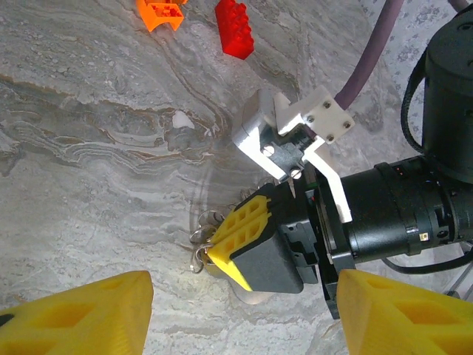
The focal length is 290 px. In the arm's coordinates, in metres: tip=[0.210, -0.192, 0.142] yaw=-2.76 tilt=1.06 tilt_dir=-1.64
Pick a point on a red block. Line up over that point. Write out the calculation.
Red block: at (232, 18)
Spot straight below the gripper: (122, 302)
Gap right in the image ≈ 0.059 m
Gap up in the image ≈ 0.291 m
Image right, in the arm's axes = (cos(yaw), sin(yaw)) = (cos(-2.76), sin(-2.76)) = (-0.928, -0.372)
Image up, in the arm's axes = (-sin(yaw), cos(yaw)) = (0.372, -0.928)
Move = gap right × image right + gap up × image up = 0.059 × (-0.928, -0.372) + 0.291 × (0.372, -0.928) = (0.053, -0.292) m
Target = tip + move = (0.210, -0.192) + (0.053, -0.292) = (0.263, -0.484) m
Length of the move = √(0.053² + (-0.292)²) = 0.297 m
Lined up before the move (within 0.02 m)? 0.297 ≥ 0.02, so no
